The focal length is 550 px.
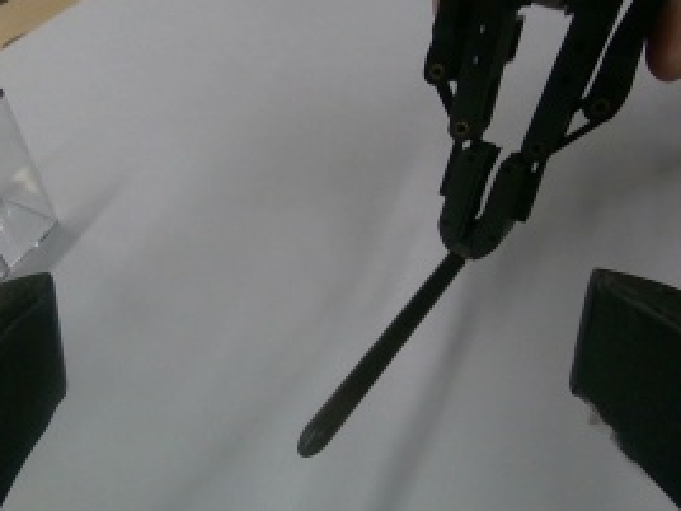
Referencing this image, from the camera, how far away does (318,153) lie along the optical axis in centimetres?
35.0

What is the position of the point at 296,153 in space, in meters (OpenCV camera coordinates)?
(-0.029, -0.064, 0.348)

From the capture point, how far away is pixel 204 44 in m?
0.428

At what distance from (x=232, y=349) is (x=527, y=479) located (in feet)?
0.437

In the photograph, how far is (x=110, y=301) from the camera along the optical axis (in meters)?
0.264

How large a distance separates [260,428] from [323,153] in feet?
0.603

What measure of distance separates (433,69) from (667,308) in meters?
0.145

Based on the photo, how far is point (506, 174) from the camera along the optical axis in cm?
20.7

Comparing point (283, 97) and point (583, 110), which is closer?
point (583, 110)

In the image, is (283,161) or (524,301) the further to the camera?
(283,161)

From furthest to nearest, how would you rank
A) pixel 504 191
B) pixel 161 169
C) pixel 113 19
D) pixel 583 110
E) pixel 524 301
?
pixel 113 19
pixel 161 169
pixel 524 301
pixel 504 191
pixel 583 110

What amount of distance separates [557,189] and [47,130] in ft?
1.065

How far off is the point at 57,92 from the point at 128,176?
0.115 meters

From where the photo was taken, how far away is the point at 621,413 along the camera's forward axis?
0.295ft

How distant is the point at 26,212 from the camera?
0.265 m

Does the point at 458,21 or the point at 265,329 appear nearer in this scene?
the point at 458,21

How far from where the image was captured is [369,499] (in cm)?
21.6

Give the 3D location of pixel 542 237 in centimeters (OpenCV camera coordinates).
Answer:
(10.7, -1.0, 31.5)

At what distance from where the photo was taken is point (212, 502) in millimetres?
208

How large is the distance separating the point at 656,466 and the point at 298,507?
0.157 m

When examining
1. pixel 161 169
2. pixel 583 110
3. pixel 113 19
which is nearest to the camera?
pixel 583 110

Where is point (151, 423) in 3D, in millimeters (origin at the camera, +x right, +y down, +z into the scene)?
(-81, 72, 226)

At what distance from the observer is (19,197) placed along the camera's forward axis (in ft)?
0.842
